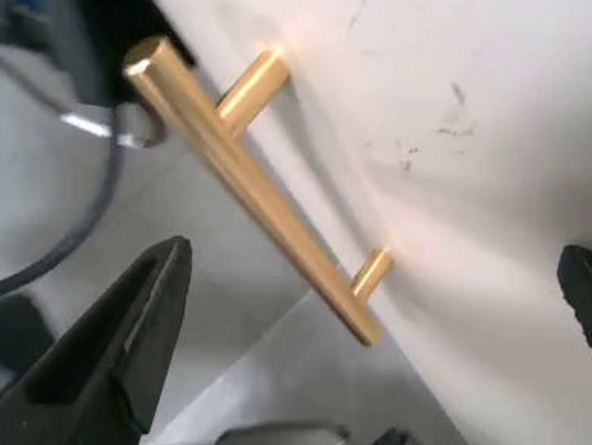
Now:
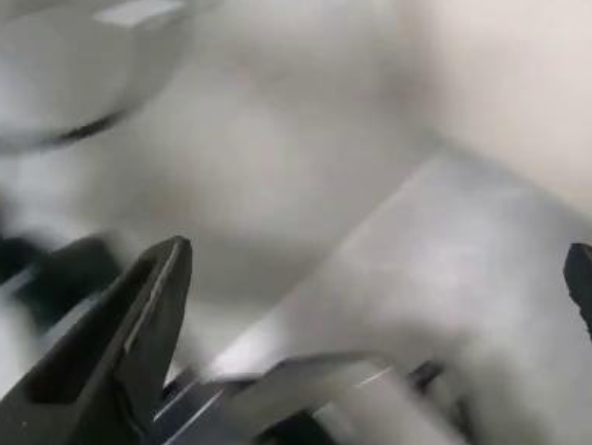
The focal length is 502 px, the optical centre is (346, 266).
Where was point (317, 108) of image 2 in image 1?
[211, 220]
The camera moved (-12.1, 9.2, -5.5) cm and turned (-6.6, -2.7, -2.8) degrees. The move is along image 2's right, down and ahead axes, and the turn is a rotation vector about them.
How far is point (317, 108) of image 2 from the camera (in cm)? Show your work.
Match in image 1: (211, 220)
Lens distortion: small
With the camera's turn undone = (211, 220) rotated by (6.6, 2.7, 2.8) degrees = (238, 156)
Parallax in x = 238 - 317 = -79 px
Pixels from centre = 238 - 346 = -108 px
Depth = (focal length * move right - pixels from centre * move ahead) / parallax = (502 * (-12.1) - (-108) * (-5.5)) / (-79) = (-6074.2 - 594) / (-79) = -6668.2 / (-79) = 84.4 cm
